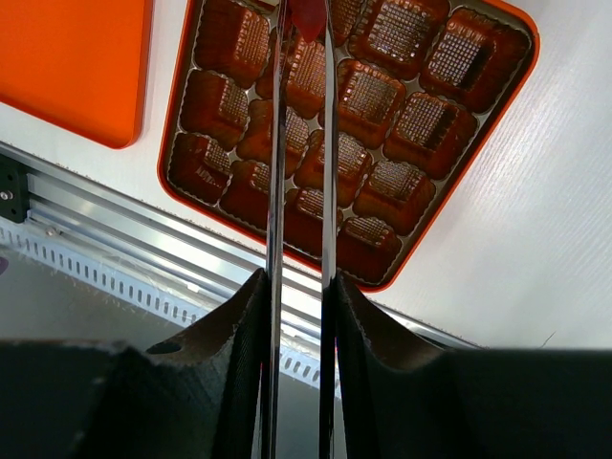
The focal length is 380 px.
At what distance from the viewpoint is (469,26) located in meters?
0.19

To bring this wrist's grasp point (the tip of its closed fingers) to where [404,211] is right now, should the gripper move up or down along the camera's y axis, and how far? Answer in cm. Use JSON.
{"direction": "up", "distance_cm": 3.0}

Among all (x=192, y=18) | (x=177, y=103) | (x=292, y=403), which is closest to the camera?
(x=192, y=18)

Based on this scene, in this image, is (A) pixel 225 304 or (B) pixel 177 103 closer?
(A) pixel 225 304

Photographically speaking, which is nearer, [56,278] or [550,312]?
[550,312]

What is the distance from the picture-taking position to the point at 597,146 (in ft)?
0.77

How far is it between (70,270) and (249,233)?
27.3 centimetres

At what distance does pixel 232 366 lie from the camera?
66mm

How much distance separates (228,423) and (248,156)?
0.20 m

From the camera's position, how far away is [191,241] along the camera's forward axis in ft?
1.17

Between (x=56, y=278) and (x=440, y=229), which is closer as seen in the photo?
(x=440, y=229)

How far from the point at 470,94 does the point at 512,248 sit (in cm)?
13.1

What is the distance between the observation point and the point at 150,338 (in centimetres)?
42.8

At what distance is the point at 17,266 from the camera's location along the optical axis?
436mm

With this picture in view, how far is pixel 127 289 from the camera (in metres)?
0.40

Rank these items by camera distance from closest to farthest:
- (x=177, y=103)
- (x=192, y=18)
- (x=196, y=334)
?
(x=196, y=334) → (x=192, y=18) → (x=177, y=103)

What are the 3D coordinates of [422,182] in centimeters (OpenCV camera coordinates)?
(7.5, -3.1, 24.3)

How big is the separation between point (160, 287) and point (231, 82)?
0.24m

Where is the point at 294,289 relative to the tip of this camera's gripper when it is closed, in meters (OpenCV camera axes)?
(-0.010, 0.038, 0.199)

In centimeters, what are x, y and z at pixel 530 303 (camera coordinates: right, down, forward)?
(17.5, 5.9, 29.2)

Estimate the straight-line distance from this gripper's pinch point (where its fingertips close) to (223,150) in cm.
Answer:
13.2

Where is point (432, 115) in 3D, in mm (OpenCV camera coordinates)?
(74, -67, 221)

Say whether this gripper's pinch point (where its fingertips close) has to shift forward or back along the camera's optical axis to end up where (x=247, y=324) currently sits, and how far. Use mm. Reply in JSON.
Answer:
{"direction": "back", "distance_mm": 62}

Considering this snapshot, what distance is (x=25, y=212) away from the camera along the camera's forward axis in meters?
0.39

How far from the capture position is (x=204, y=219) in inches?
13.41

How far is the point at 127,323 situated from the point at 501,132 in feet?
1.37

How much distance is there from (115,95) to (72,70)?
0.138 feet
